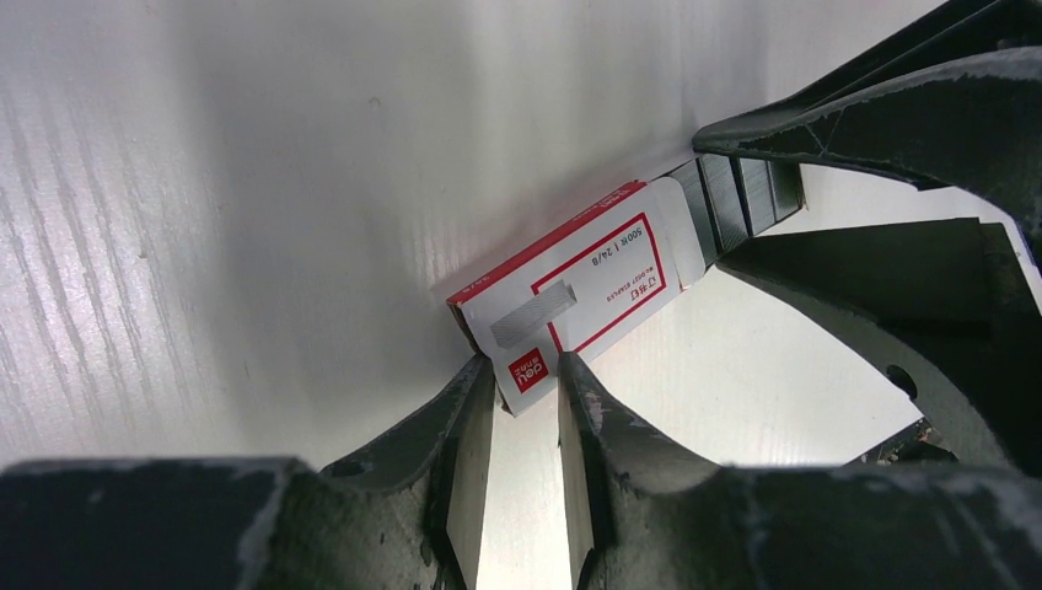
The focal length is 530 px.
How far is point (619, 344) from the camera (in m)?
0.17
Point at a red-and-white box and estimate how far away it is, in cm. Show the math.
Pixel: (573, 291)
Edges: (551, 231), (621, 337)
Span in pixels = sqrt((621 - 551)**2 + (337 - 231)**2) = 127 px
Physical span ~ 3.8 cm
Distance = focal length * physical span / span in pixels = 530 * 3.8 / 127 = 15.9 cm
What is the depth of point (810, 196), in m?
0.21
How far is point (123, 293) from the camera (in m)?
0.10
